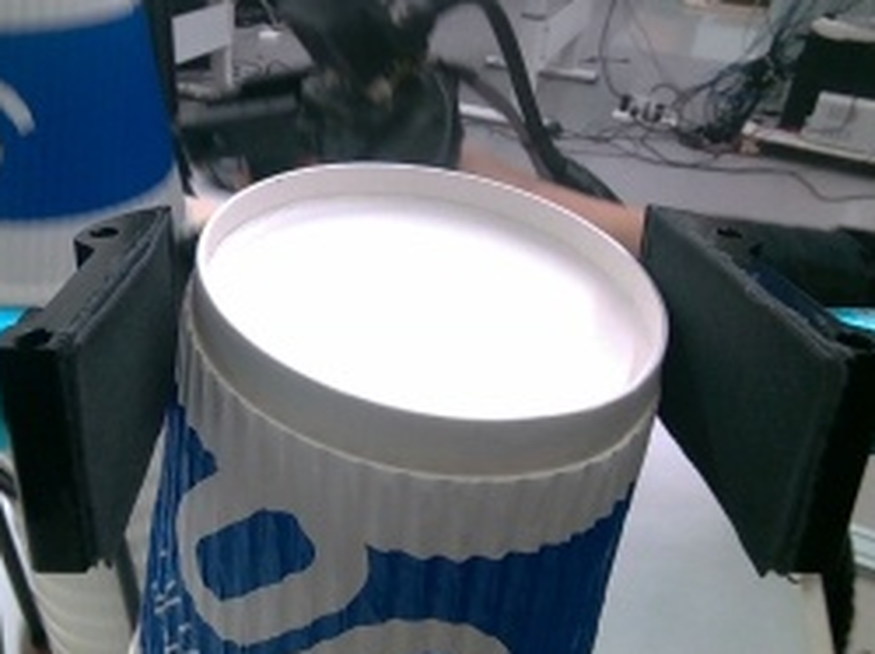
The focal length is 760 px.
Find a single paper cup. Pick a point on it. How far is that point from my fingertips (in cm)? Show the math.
Where the fingertips would meet: pixel (409, 293), depth ~ 11.2 cm
Single paper cup: pixel (421, 358), depth ~ 8.0 cm
Forward = object depth - fingertip depth = 8.0 - 11.2 = -3.2 cm
Right of the fingertips ~ -0.2 cm
Down from the fingertips ~ 0.5 cm
Total distance = sqrt(forward**2 + right**2 + down**2) = sqrt((-3.2)**2 + (-0.2)**2 + 0.5**2) = 3.2 cm
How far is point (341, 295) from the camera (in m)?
0.089
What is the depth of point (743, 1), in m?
4.801
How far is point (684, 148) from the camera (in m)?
2.665
